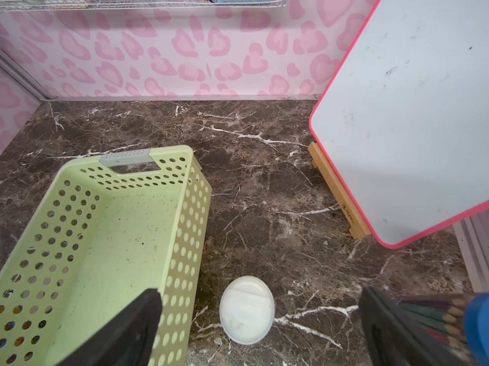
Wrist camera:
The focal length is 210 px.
| the basket at 112,239 forward separation from the jaw tips along the gripper's axis | 18.1 centimetres. |
| the basket at 112,239 offset from gripper (L/R) | Left 22.4 centimetres. |
